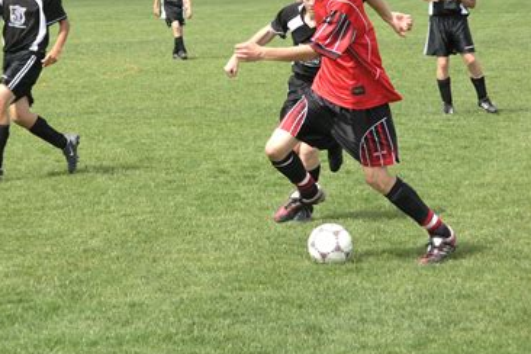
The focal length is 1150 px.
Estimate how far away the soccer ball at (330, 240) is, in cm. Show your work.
Opposite edges: (306, 243), (352, 243)
Actual span ≈ 29.7 cm
Apparent span = 352 - 306 = 46 px
Depth = focal length * actual span / apparent span = 1150 * 29.7 / 46 = 742.5 cm
